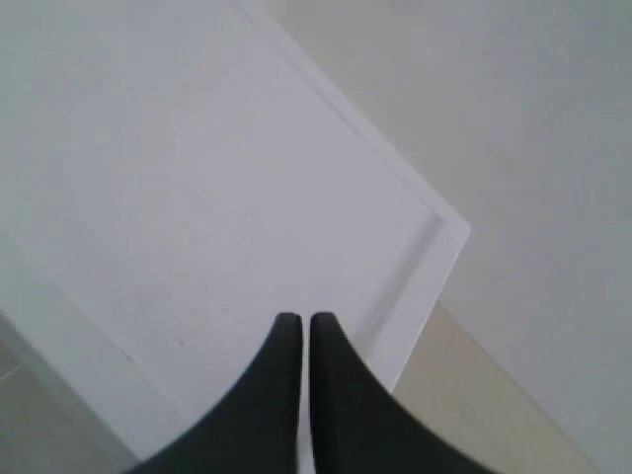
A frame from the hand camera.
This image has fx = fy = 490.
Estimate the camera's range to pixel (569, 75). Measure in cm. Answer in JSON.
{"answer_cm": 43.6}
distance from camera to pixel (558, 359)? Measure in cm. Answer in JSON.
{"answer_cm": 59.6}
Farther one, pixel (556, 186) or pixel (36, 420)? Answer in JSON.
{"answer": "pixel (556, 186)"}
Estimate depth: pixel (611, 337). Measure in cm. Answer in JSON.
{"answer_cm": 54.7}
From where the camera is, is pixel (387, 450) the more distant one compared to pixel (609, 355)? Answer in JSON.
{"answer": false}
